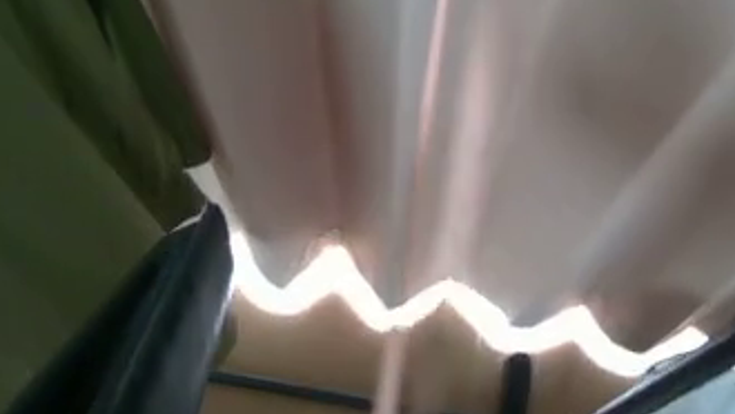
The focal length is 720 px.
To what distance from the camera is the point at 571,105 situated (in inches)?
26.15

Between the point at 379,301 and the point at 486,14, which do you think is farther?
the point at 379,301

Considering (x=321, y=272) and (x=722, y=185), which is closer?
(x=722, y=185)

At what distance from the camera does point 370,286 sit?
1076mm

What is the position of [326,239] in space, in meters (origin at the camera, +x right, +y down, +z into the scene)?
(-0.057, 0.049, 1.074)

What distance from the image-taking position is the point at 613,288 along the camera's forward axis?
953 mm

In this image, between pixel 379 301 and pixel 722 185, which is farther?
pixel 379 301

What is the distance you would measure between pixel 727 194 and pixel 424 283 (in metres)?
0.478

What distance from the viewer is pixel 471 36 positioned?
609mm

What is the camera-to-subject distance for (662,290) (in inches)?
36.23

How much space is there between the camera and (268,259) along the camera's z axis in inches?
41.24

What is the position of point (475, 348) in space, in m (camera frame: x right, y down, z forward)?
(0.159, 0.209, 1.052)

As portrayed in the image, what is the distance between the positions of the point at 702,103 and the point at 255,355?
2.234ft

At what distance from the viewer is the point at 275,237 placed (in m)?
1.029

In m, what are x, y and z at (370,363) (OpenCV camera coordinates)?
(0.006, 0.226, 1.036)

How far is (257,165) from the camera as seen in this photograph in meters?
0.886

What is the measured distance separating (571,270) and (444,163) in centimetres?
27.0

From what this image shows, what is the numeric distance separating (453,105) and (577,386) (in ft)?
1.740

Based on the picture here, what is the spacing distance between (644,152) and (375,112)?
26.7 cm

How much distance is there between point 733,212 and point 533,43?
0.304m

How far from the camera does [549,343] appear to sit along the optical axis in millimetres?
1046
